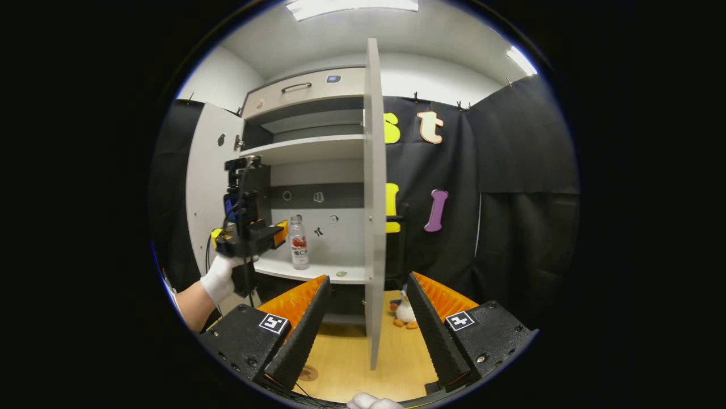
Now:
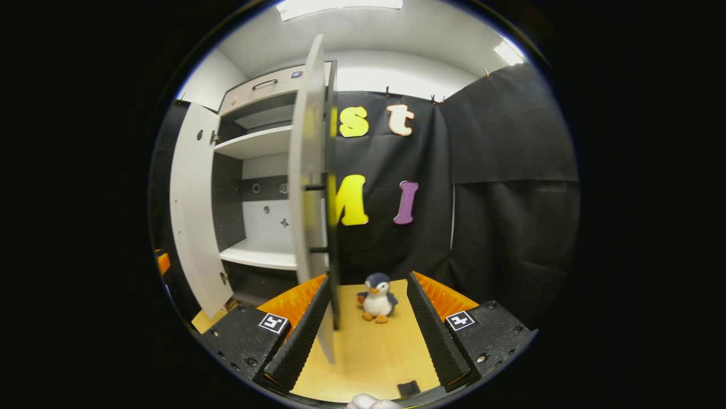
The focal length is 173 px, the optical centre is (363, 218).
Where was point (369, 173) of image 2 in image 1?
[402, 181]
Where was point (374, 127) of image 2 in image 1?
[406, 134]
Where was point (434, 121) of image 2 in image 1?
[462, 129]
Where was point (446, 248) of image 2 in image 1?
[470, 255]
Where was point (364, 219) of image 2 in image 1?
[396, 227]
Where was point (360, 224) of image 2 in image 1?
[393, 232]
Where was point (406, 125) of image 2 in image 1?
[437, 133]
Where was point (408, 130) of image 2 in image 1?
[439, 138]
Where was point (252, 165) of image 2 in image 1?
[281, 171]
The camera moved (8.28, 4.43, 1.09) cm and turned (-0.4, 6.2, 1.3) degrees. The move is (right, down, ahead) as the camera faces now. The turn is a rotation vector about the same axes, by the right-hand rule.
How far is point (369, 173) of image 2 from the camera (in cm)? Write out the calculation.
Same point in image 1: (402, 181)
Lens distortion: too large to triangulate
Estimated depth ≈ 103.8 cm
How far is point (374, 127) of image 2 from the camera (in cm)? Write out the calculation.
Same point in image 1: (406, 134)
Lens distortion: too large to triangulate
Estimated depth ≈ 100.0 cm
